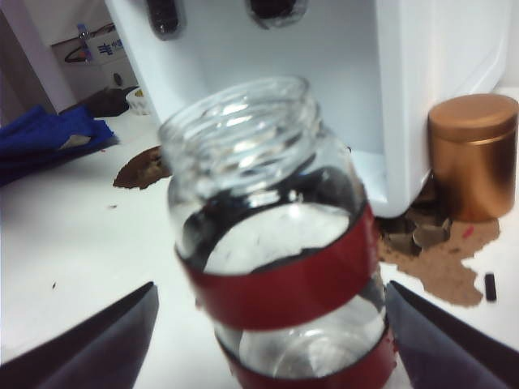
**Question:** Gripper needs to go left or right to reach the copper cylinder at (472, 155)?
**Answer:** right

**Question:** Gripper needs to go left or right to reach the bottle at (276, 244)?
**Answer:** right

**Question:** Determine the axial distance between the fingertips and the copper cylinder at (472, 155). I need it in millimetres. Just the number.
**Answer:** 131

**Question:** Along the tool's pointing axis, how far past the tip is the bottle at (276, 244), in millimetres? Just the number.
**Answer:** 10

